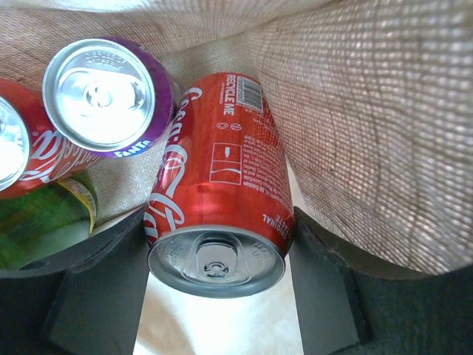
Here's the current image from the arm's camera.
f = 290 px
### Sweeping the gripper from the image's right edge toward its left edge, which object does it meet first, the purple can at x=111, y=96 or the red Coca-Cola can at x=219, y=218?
the red Coca-Cola can

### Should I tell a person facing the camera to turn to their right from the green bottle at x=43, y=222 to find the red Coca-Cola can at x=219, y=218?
no

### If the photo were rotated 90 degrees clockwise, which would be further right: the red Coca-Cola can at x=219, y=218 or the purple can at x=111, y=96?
the purple can

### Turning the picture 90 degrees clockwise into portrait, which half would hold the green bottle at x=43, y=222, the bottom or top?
top

